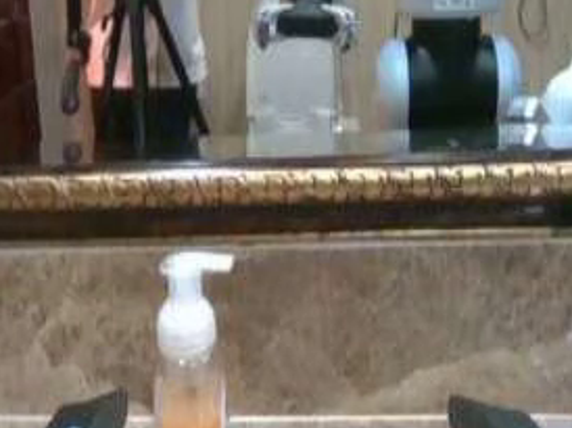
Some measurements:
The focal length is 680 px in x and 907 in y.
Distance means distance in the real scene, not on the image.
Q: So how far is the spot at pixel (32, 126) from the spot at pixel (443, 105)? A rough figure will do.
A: Roughly 128 cm.
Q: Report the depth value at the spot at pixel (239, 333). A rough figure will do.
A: Roughly 59 cm from the viewpoint.
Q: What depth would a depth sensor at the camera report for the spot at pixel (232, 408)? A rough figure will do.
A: The camera is 60 cm from the spot at pixel (232, 408).
